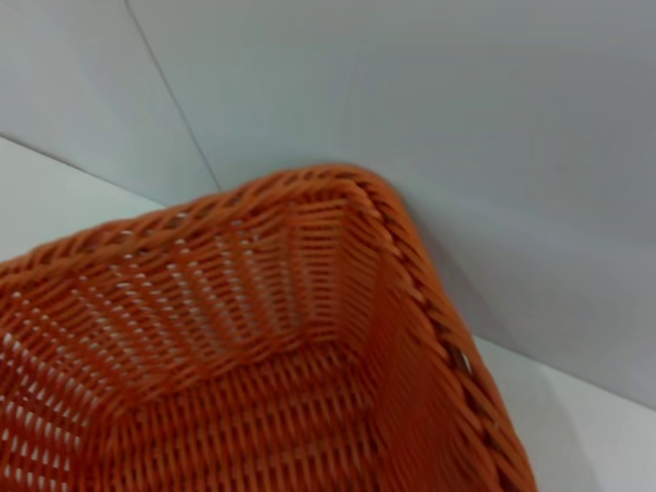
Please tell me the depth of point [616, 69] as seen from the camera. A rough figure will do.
0.15 m
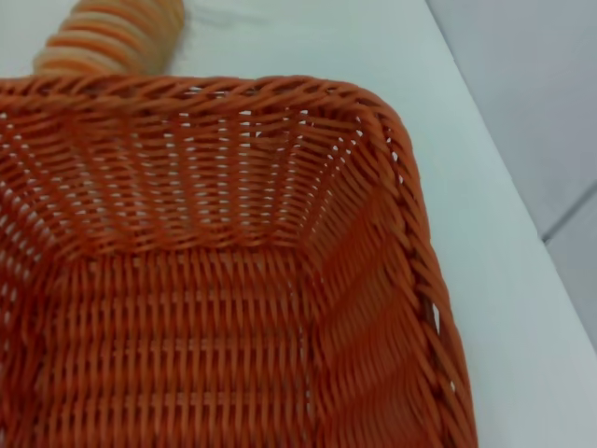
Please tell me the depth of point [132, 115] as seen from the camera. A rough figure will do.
0.23 m
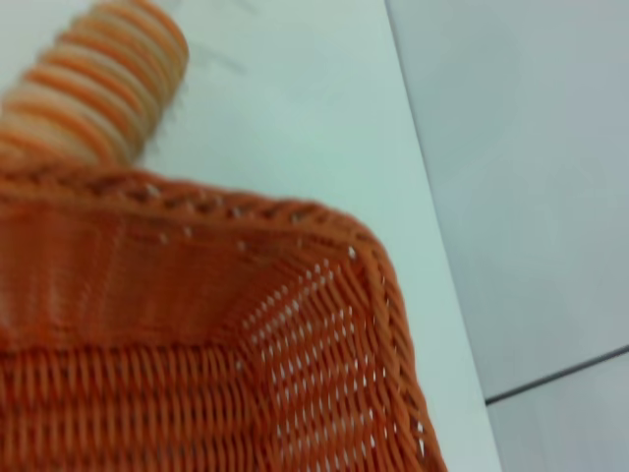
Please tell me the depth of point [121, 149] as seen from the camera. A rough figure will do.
0.28 m
